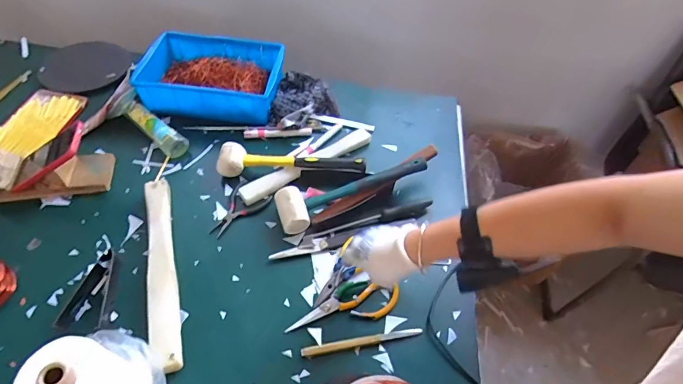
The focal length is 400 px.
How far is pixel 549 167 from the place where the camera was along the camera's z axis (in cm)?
142.5

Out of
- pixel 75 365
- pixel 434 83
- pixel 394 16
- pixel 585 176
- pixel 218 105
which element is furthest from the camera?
pixel 434 83

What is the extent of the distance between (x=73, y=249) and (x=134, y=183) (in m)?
0.158

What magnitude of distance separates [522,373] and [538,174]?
71.8 centimetres

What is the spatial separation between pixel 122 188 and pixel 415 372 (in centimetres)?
61.8

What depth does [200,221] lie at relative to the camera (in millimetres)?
720

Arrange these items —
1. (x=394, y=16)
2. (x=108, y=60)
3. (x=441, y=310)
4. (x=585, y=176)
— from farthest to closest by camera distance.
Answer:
(x=394, y=16)
(x=585, y=176)
(x=108, y=60)
(x=441, y=310)

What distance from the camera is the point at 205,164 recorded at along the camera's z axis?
80.9 centimetres

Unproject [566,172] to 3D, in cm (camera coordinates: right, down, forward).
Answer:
(79.2, -6.7, 140.3)

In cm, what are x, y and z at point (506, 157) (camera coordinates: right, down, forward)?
(62.0, -13.1, 149.6)

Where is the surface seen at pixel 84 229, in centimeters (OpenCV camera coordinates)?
(-45.1, 6.6, 70.1)

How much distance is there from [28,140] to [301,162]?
0.559 metres

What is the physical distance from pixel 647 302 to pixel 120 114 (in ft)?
6.050

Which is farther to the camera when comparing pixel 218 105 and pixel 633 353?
pixel 633 353

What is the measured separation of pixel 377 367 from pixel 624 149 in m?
1.216

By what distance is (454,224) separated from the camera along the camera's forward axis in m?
0.466

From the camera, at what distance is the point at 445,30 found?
1.524m

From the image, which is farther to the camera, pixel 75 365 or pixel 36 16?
pixel 36 16

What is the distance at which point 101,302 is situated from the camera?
0.619 metres

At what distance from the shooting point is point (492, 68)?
157.1 centimetres

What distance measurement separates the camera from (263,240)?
70.7cm

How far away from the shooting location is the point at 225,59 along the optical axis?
0.949 meters

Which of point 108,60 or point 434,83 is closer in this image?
point 108,60
